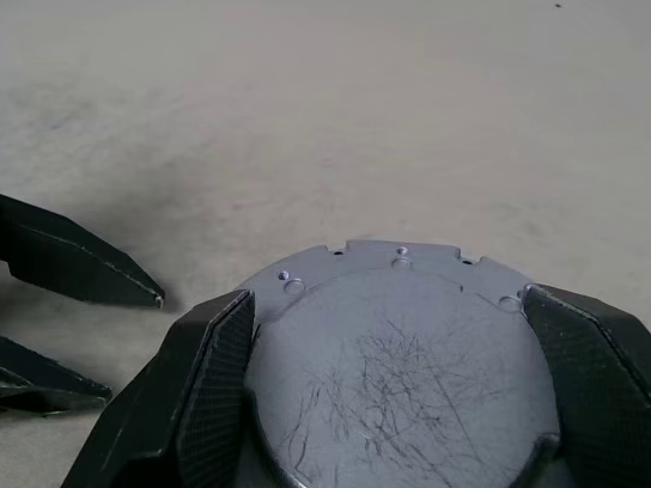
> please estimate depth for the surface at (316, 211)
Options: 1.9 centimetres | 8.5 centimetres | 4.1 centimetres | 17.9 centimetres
17.9 centimetres
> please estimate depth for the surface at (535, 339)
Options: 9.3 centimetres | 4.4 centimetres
9.3 centimetres
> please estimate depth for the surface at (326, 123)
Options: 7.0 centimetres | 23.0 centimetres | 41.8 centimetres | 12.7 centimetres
23.0 centimetres
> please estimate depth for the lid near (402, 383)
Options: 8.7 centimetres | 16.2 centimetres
8.7 centimetres
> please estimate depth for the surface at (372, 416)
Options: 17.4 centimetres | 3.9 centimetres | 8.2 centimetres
8.2 centimetres
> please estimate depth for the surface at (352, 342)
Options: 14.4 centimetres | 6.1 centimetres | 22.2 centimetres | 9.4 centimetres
9.4 centimetres
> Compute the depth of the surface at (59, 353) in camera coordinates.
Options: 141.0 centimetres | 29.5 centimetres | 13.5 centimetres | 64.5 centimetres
13.5 centimetres
